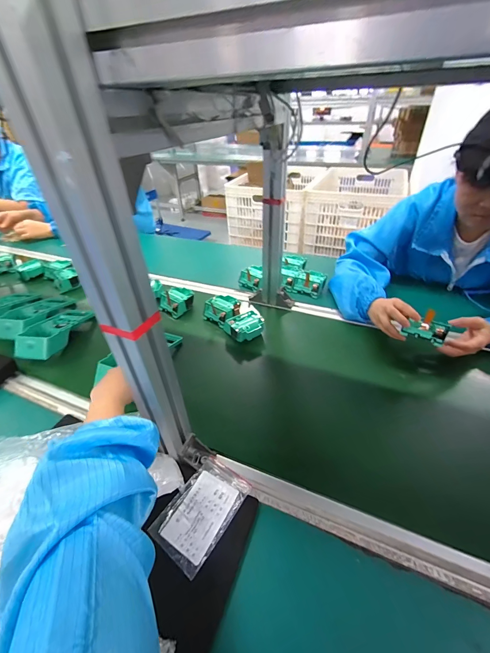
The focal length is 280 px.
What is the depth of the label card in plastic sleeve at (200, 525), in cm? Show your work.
Endpoints: (233, 471), (169, 557)
Real size ≈ 14.1 cm
Size in the image = √((233 - 169)² + (557 - 471)²) = 107 px
Depth = focal length × real size / size in the image = 280 × 14.1 / 107 = 36.9 cm
